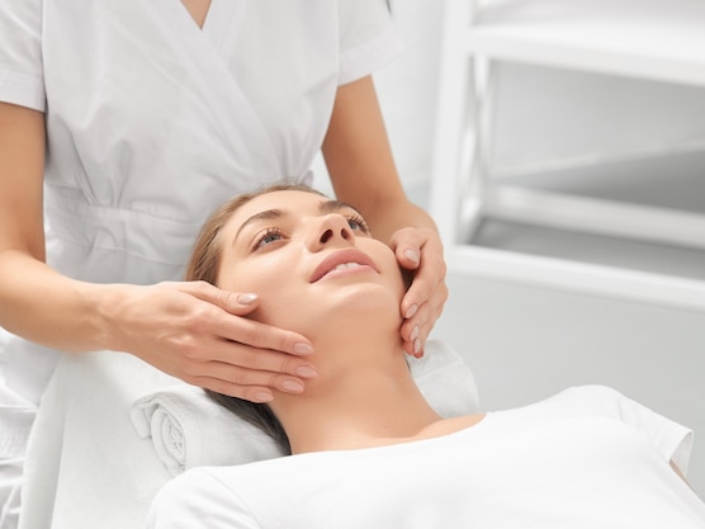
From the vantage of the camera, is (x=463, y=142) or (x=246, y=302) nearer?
(x=246, y=302)

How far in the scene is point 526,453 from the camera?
128cm

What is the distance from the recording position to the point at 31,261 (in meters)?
1.40

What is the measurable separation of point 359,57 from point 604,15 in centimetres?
141

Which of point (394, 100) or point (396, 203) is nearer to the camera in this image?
point (396, 203)

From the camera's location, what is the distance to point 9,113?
143 cm

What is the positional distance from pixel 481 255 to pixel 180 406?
174 centimetres

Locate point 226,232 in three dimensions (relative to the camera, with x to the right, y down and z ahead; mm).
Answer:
(-147, -37, 1492)

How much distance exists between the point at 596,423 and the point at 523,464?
103mm

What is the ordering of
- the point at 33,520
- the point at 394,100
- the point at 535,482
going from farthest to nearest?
the point at 394,100, the point at 33,520, the point at 535,482

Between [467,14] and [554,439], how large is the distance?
1.68 metres

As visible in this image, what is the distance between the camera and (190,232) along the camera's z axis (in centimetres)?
159

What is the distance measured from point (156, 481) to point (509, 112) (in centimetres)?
260

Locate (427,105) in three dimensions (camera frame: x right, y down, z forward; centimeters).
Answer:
(21, -44, 357)

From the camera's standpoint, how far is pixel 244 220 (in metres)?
1.49

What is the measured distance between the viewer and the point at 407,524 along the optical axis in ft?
4.03

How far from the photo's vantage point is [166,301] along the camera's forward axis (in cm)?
128

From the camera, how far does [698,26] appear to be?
298 centimetres

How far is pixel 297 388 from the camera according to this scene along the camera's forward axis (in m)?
1.35

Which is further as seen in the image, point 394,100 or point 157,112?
point 394,100

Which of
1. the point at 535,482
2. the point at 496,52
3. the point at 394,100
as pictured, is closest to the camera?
the point at 535,482

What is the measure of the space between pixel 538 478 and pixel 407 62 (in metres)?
2.30

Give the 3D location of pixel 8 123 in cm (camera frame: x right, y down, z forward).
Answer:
(-38, -16, 143)
